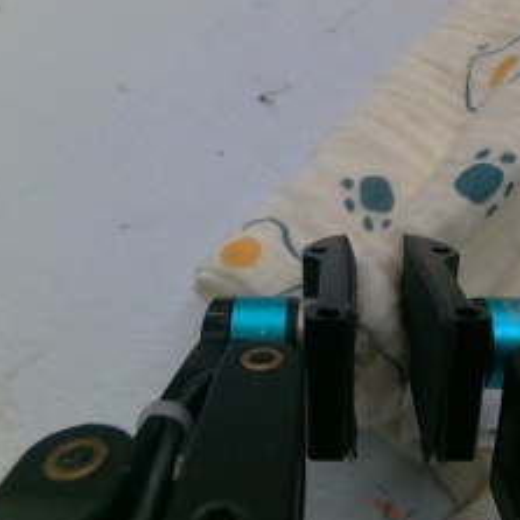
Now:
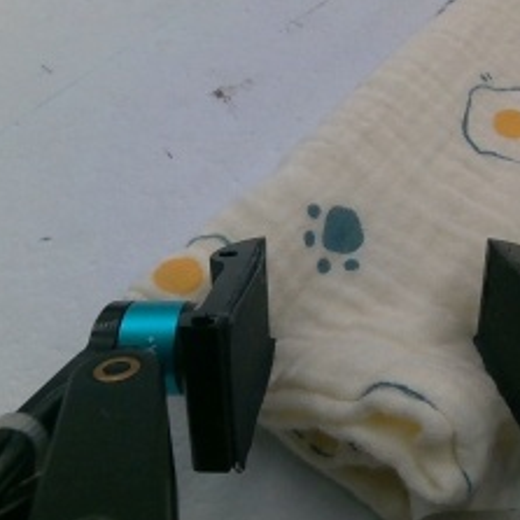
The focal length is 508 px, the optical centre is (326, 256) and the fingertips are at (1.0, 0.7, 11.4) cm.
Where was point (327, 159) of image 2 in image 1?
[352, 144]
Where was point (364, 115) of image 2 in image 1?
[379, 104]
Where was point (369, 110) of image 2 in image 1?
[383, 100]
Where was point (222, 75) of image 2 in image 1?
[266, 82]
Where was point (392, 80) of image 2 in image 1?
[401, 72]
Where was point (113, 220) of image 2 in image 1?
[177, 209]
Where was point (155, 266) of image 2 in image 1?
[220, 248]
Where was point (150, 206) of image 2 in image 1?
[206, 196]
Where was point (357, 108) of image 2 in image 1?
[373, 99]
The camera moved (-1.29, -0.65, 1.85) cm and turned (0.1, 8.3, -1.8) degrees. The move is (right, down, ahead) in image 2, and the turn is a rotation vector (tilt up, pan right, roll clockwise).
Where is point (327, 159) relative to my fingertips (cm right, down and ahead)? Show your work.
In image 1: (352, 144)
Lens distortion: small
Corrected for the turn = (352, 144) rotated by (-0.1, -8.3, 1.8) degrees = (282, 144)
Disparity in x = 282 - 327 = -45 px
Pixels from centre = 282 - 326 = -44 px
Depth = (focal length × move right - pixels from centre × move ahead) / disparity = (508 × (-1.29) - (-44) × 1.85) / (-45) = (-655.32 - (-81.4)) / (-45) = -573.92 / (-45) = 12.8 cm
Right of the camera = (x - centre x) × depth / focal length = (327 - 326) × 12.8 / 508 = 0.0 cm
Down from the camera = (y - centre y) × depth / focal length = (159 - 256) × 12.8 / 508 = -2.4 cm
Offset = (right, down, depth) - fingertips = (0.0, -2.4, 12.8) - (1.0, 0.7, 11.4) = (-1.0, -3.1, 1.4) cm
Would the fingertips close on that exact spot? no
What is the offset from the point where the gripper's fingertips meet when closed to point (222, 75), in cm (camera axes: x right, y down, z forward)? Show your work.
In image 1: (266, 82)
Lens distortion: small
Corrected for the turn = (266, 82) rotated by (-0.1, -8.3, 1.8) degrees = (195, 75)
Disparity in x = 195 - 222 = -27 px
Pixels from centre = 195 - 326 = -131 px
Depth = (focal length × move right - pixels from centre × move ahead) / disparity = (508 × (-1.29) - (-131) × 1.85) / (-27) = (-655.32 - (-242.35)) / (-27) = -412.97 / (-27) = 15.3 cm
Right of the camera = (x - centre x) × depth / focal length = (222 - 326) × 15.3 / 508 = -3.1 cm
Down from the camera = (y - centre y) × depth / focal length = (75 - 256) × 15.3 / 508 = -5.5 cm
Offset = (right, down, depth) - fingertips = (-3.1, -5.5, 15.3) - (1.0, 0.7, 11.4) = (-4.1, -6.2, 3.9) cm
Would the fingertips close on that exact spot? no
